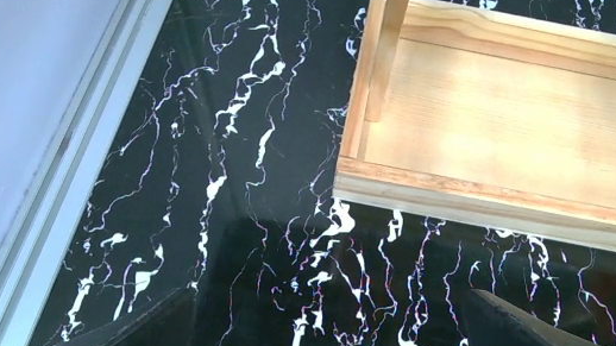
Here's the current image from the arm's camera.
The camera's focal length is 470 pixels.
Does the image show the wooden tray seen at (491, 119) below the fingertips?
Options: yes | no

no

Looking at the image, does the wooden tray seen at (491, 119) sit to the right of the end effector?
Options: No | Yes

Yes

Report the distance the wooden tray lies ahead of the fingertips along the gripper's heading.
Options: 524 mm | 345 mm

345 mm

